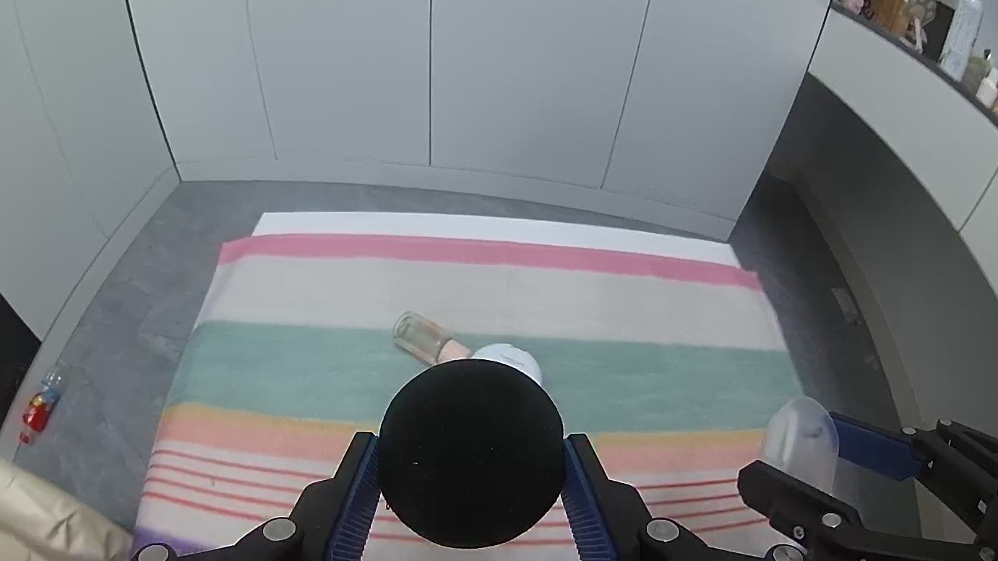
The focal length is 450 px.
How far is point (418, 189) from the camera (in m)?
1.22
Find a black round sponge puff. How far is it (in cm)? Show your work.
Position in the image: (472, 436)
Opposite edges: (471, 359), (471, 548)
Span in the image = 548 − 359 = 189 px
Real span ≈ 5.1 cm
Depth = focal length × real span / span in the image = 450 × 5.1 / 189 = 12.1 cm
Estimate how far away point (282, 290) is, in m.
0.38
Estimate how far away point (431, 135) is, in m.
1.07
